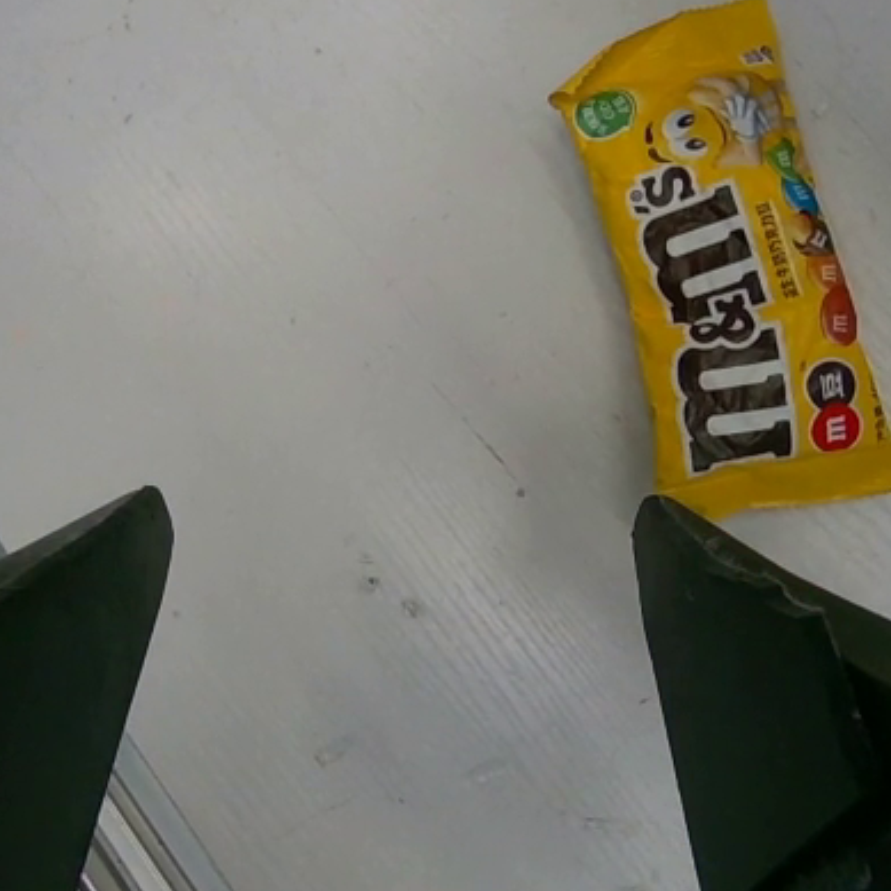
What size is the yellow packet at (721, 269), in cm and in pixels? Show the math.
Real size ≈ 13.0 cm
Endpoints: (653, 25), (786, 502)
Apparent size = √((786 - 653)² + (502 - 25)²) = 495 px
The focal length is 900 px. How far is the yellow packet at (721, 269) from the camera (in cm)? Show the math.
Distance = focal length · real size / apparent size = 900 · 13.0 / 495 = 23.6 cm
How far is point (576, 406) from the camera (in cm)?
25.6
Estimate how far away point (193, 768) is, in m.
0.288
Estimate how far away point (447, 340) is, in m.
0.268
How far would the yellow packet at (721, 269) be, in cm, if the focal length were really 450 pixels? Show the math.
Distance = focal length · real size / apparent size = 450 · 13.0 / 495 = 11.8 cm
